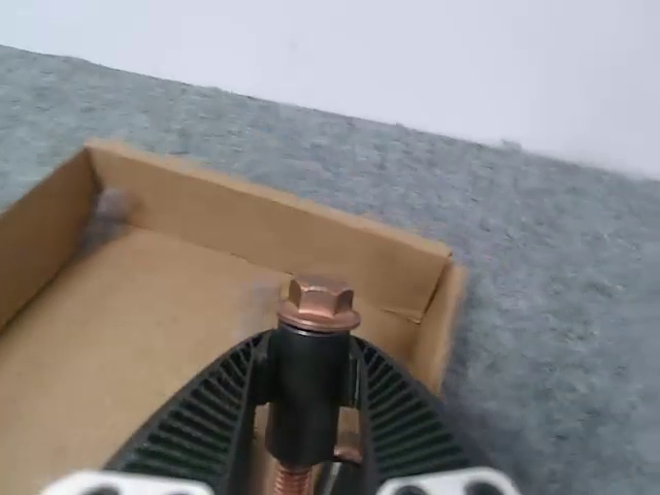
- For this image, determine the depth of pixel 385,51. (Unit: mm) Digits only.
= 265
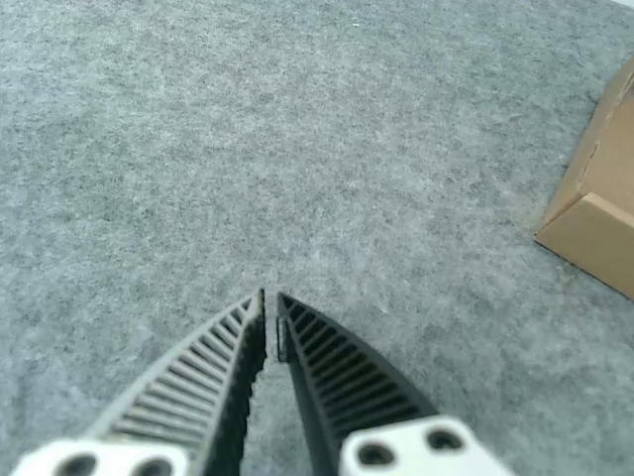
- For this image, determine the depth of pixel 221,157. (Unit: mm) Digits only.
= 217
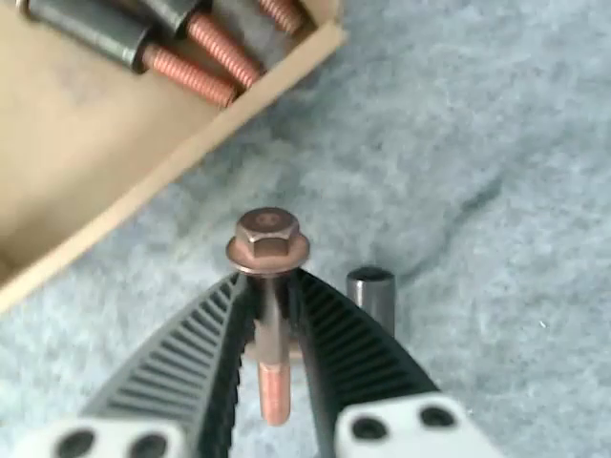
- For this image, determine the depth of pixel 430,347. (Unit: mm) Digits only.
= 172
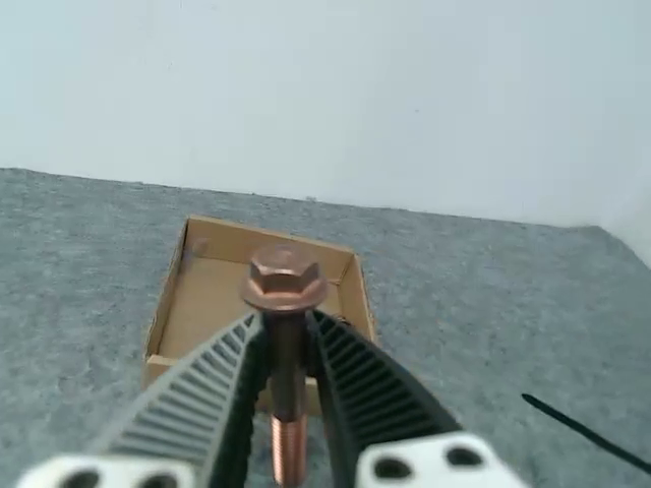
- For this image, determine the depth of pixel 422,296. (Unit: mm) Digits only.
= 438
